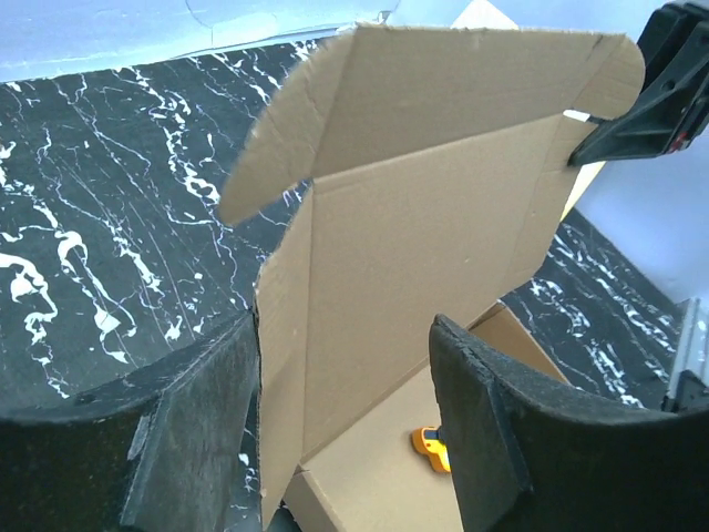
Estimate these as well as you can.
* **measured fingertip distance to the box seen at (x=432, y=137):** 9.8 centimetres
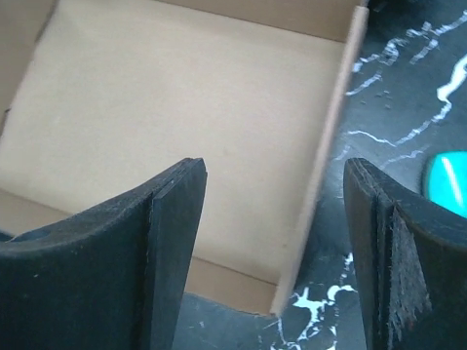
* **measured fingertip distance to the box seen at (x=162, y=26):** 20.3 centimetres
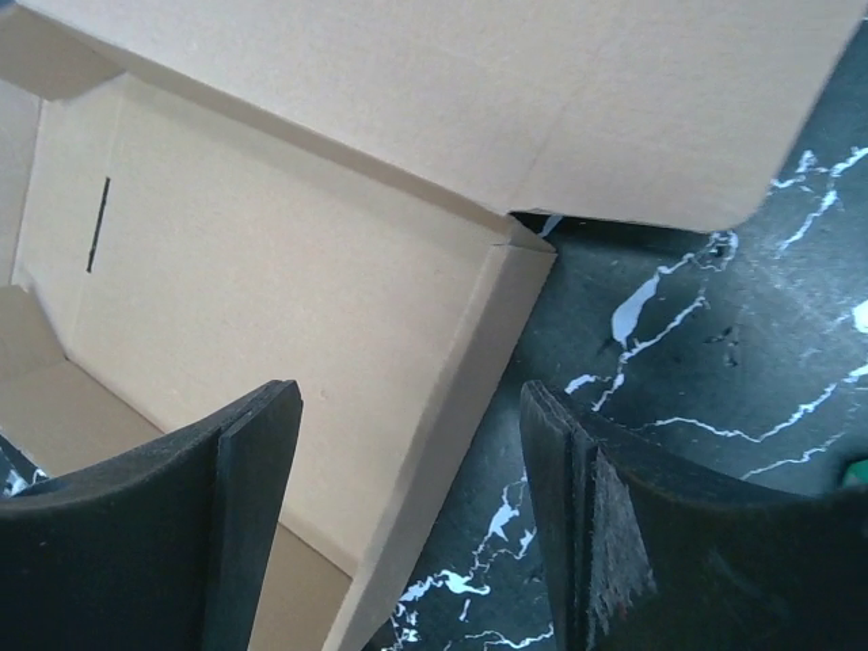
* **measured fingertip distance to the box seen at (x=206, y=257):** 17.8 centimetres
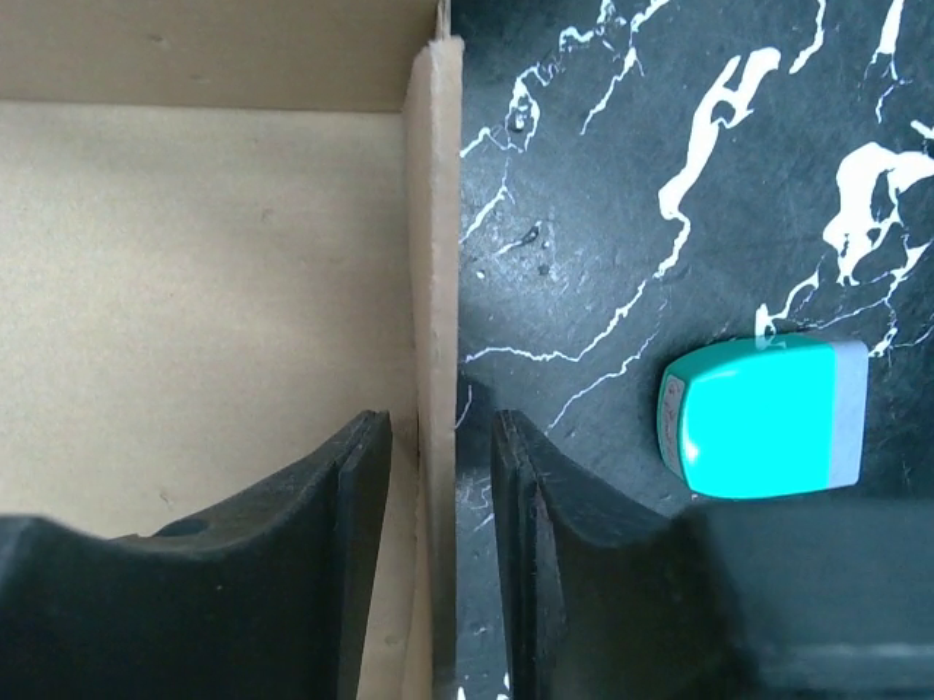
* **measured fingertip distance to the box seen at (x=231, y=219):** 7.2 centimetres
